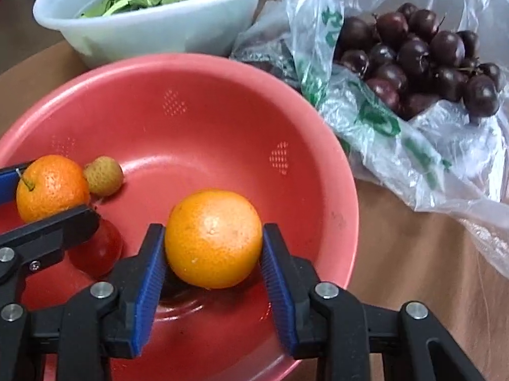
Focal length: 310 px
Question: Swinging the camera right or left would put the brown cloth at (412, 256) closer to the centre of view. Which is it?
(A) left
(B) right
Answer: (B) right

Question: Leave the leftmost of the two items and take the other. Which one gets taken, the tomato at (97, 256) or the orange at (212, 239)?
(A) the orange
(B) the tomato
Answer: (A) the orange

Question: With a horizontal ruler's zero at the left edge of the photo, which has the smaller reading, the tomato at (97, 256) or the orange at (212, 239)?
(A) the orange
(B) the tomato
Answer: (B) the tomato

Question: With sorted(objs, key=lambda o: -o.x), would the brown cloth at (412, 256) appear before or after a detection at the image's centre column?
(A) after
(B) before
Answer: (B) before

